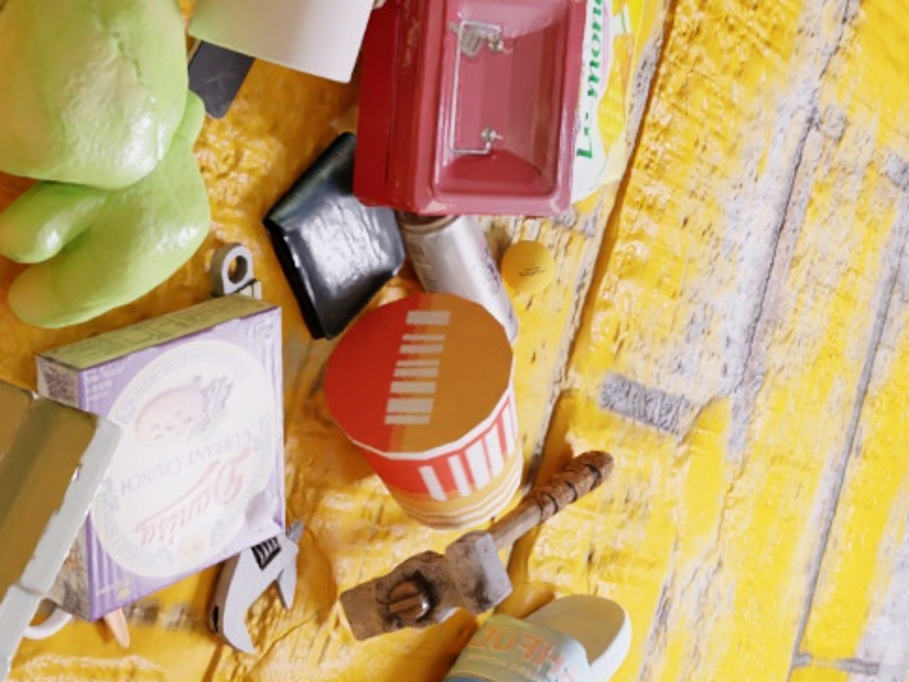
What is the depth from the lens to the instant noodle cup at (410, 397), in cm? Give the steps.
Edges: (431, 292), (432, 528)
True size across the view ≈ 15.8 cm
Apparent size = √((432 - 431)² + (528 - 292)²) = 236 px
Focal length ≈ 1720 px
Depth = focal length × true size / apparent size = 1720 × 15.8 / 236 = 115.2 cm
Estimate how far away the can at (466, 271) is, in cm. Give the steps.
Edges: (401, 213), (513, 344)
True size across the view ≈ 11.9 cm
Apparent size = √((513 - 401)² + (344 - 213)²) = 172 px
Depth = focal length × true size / apparent size = 1720 × 11.9 / 172 = 119.0 cm
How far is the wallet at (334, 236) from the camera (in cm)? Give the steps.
Edges: (350, 133), (316, 339)
True size across the view ≈ 13.3 cm
Apparent size = √((350 - 316)² + (339 - 133)²) = 209 px
Depth = focal length × true size / apparent size = 1720 × 13.3 / 209 = 109.5 cm
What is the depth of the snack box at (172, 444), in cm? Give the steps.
Edges: (275, 306), (75, 616)
True size across the view ≈ 20.8 cm
Apparent size = √((275 - 75)² + (616 - 306)²) = 369 px
Depth = focal length × true size / apparent size = 1720 × 20.8 / 369 = 97.0 cm
